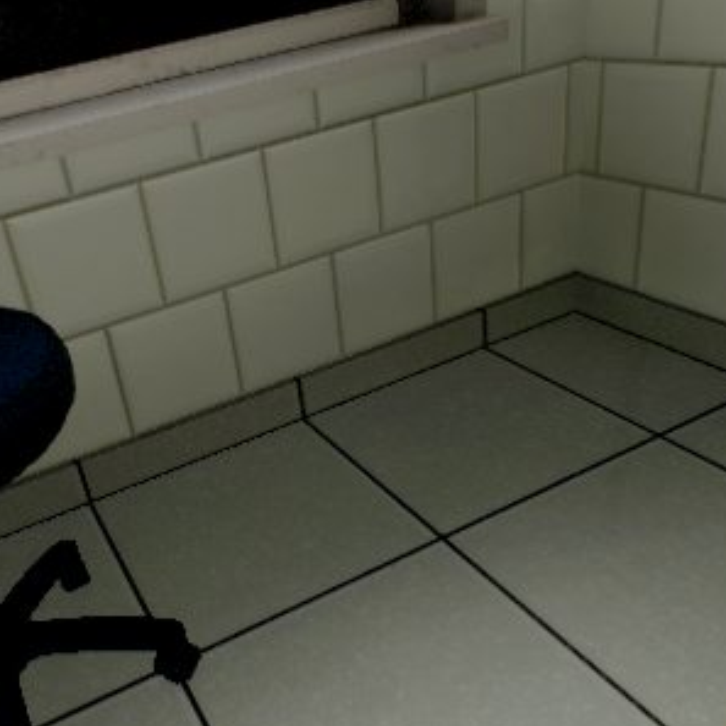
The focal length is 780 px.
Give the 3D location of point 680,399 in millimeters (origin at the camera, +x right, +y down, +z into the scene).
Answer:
(613, 74, 1723)

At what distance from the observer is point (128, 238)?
139 centimetres

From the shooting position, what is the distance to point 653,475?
1512 millimetres

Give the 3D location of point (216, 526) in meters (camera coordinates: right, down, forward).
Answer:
(-0.28, 0.31, 1.44)

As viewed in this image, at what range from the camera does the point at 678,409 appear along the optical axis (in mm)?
1692

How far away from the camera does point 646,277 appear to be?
1.91m

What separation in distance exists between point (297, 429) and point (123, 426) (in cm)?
39

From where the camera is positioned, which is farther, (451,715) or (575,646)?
(575,646)

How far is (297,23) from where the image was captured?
5.05 ft

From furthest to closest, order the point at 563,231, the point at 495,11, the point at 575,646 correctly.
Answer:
the point at 563,231, the point at 495,11, the point at 575,646

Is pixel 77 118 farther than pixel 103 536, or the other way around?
pixel 103 536

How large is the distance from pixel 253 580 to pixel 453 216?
0.93 m

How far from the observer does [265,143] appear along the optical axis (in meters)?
1.47

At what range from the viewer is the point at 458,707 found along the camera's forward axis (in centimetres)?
109

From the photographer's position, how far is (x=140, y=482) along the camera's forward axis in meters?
1.57

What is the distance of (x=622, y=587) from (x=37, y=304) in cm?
107

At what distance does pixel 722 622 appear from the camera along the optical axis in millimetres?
1213

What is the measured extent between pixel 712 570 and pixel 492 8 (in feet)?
3.67

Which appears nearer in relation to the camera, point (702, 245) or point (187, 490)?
point (187, 490)

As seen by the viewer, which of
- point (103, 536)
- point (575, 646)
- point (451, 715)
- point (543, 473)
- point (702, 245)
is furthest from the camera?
point (702, 245)

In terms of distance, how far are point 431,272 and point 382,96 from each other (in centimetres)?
42

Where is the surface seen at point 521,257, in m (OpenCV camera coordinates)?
(0.35, -0.25, 1.96)

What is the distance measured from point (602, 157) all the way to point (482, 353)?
0.51 metres
